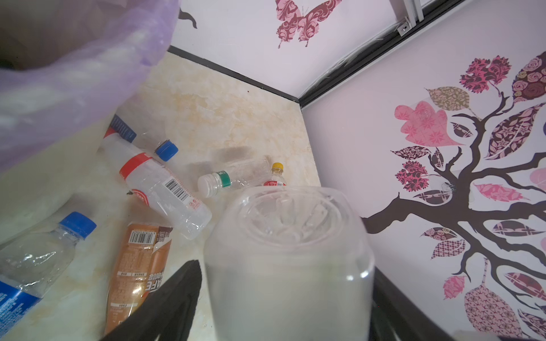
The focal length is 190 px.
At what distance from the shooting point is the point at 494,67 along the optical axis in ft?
1.525

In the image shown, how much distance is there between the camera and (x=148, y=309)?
0.062 meters

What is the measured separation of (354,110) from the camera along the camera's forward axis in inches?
27.37

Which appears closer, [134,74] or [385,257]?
[134,74]

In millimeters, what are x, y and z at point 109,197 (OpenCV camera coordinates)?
(-244, 49, 278)

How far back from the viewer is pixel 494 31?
465 millimetres

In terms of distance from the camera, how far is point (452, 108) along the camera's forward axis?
0.516 metres

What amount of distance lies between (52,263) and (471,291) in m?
0.816

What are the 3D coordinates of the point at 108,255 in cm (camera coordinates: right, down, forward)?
(-23.0, 11.9, 26.1)

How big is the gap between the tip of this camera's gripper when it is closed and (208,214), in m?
0.253

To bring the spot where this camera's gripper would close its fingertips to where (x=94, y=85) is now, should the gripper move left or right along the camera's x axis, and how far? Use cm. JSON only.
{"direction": "left", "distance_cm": 5.9}

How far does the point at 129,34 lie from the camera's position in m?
0.067

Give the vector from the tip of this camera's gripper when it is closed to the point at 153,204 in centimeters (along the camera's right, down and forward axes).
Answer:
(-18.1, 0.8, 18.8)

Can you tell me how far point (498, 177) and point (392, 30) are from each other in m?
0.472

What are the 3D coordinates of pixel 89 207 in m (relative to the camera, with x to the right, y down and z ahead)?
(-0.256, 0.058, 0.261)

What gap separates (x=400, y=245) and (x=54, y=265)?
750mm

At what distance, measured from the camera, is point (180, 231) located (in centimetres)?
29.7

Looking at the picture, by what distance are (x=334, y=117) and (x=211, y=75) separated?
0.474 m

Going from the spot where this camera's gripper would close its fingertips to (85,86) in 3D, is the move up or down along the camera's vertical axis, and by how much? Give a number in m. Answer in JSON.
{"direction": "up", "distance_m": 0.073}

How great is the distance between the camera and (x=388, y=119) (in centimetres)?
62.1

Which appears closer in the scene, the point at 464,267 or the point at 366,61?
the point at 464,267

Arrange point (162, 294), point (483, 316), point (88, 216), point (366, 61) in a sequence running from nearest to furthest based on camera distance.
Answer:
point (162, 294)
point (88, 216)
point (483, 316)
point (366, 61)

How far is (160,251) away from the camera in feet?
0.832

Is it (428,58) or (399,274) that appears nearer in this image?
(428,58)

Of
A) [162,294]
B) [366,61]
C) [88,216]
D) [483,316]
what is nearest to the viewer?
[162,294]

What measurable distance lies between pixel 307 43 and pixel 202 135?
1.371 feet

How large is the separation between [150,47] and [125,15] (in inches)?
0.44
